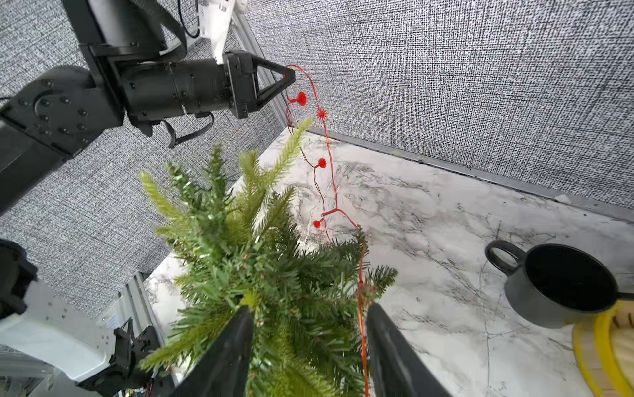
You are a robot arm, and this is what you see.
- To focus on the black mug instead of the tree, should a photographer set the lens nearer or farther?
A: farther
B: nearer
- A: farther
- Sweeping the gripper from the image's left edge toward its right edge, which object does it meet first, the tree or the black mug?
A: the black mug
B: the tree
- B: the tree
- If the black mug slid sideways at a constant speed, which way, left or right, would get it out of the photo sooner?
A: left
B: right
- B: right
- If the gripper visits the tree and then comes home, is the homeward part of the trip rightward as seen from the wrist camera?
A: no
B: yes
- B: yes
